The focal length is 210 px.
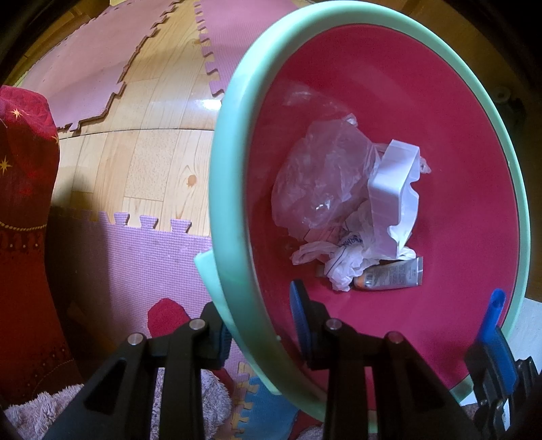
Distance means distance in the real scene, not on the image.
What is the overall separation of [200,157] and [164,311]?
260 millimetres

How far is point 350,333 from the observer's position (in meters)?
0.068

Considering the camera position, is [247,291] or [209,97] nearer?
[247,291]

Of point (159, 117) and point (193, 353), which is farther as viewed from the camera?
point (159, 117)

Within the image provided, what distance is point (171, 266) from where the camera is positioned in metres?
0.304

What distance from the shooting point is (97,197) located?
29.7 centimetres

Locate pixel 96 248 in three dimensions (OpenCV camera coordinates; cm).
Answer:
(-31.9, 3.6, 29.8)

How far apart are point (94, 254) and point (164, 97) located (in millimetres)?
326

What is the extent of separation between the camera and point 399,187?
0.460 ft

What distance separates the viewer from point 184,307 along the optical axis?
0.306 metres

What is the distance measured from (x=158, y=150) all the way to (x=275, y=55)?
31.5cm

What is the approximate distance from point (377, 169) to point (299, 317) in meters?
0.140

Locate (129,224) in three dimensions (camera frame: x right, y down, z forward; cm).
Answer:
(-22.9, -0.9, 30.0)

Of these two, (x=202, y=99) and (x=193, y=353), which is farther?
(x=202, y=99)

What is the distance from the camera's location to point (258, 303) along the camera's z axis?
0.065 meters

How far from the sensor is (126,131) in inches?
11.59

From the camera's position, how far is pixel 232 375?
316 millimetres

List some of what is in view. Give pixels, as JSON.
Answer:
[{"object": "small tube", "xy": [393, 276]}]
